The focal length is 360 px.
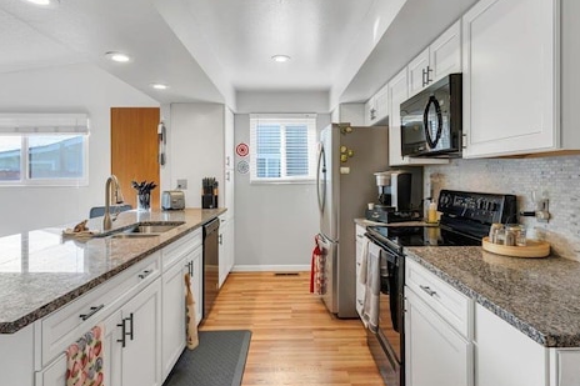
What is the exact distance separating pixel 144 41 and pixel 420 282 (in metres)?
2.10

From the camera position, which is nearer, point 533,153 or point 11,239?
point 533,153

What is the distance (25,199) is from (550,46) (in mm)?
5831

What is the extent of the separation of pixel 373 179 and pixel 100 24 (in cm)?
234

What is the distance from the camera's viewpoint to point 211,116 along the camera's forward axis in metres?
4.13

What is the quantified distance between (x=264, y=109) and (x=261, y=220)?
1.51 meters

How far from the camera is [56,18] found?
185 centimetres

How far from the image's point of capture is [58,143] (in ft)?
16.0

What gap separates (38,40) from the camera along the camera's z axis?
380cm

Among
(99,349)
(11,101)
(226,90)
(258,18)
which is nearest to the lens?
(99,349)

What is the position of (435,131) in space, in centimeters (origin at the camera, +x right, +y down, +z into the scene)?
(83, -35, 198)

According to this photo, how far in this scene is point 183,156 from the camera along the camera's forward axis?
4.17 meters

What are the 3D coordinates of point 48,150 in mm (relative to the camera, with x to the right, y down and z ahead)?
(-3279, -592, 4885)

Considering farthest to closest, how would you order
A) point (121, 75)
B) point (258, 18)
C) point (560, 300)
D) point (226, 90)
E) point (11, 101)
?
1. point (11, 101)
2. point (226, 90)
3. point (121, 75)
4. point (258, 18)
5. point (560, 300)

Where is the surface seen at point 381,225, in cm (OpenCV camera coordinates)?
(68, 23, 264)

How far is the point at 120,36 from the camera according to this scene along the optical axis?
2.10 meters

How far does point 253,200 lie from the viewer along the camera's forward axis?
4.84 meters

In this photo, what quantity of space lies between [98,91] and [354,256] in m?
4.05

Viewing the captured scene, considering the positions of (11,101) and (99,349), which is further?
(11,101)

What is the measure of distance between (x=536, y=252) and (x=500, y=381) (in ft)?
2.39

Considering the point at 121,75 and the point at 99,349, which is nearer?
the point at 99,349

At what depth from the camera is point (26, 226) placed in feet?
16.2

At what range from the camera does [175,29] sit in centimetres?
205
